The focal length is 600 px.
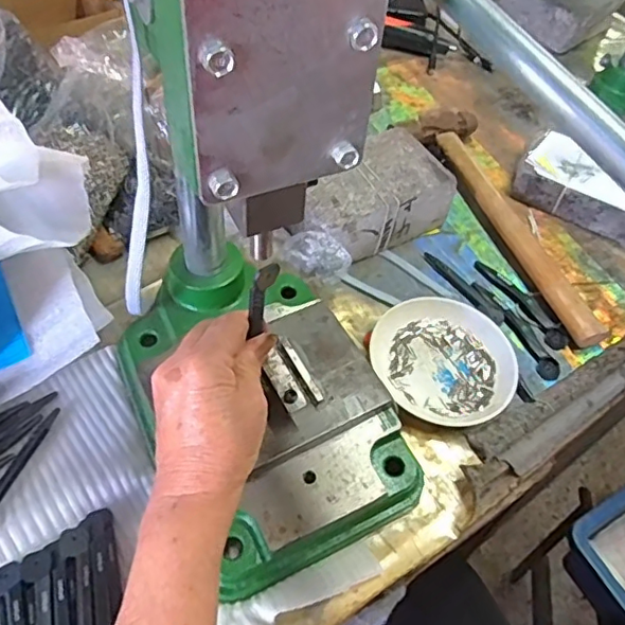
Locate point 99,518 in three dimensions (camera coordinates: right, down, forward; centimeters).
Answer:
(-13.8, 13.3, 40.8)

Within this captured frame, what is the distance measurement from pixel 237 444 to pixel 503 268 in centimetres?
35.2

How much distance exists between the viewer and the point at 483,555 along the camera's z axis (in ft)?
3.077

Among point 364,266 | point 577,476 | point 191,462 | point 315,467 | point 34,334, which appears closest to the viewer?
point 191,462

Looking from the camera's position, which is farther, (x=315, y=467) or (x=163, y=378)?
(x=315, y=467)

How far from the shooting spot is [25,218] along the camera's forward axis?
49.4 cm

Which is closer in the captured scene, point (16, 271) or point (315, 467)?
point (315, 467)

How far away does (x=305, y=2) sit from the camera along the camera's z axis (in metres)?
0.198

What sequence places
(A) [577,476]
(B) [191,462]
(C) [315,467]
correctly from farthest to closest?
(A) [577,476]
(C) [315,467]
(B) [191,462]

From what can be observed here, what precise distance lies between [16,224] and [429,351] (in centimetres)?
35.6

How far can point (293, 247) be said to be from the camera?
51.7cm

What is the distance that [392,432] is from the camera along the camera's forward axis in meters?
0.426

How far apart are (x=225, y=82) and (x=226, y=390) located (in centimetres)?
17.4

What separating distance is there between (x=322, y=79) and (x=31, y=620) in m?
0.340

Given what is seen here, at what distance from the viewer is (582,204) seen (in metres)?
0.605

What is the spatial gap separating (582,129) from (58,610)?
375 mm

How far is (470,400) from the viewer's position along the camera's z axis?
0.483 metres

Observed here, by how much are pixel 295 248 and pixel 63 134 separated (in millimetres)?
227

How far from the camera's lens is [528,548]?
0.952m

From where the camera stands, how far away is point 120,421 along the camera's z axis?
17.85 inches

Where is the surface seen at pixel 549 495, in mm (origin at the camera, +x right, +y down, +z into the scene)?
(392, 300, 1009)

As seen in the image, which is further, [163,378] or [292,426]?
[292,426]

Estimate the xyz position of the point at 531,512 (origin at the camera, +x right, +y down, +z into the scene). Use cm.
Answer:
(35.5, 32.1, 99.0)
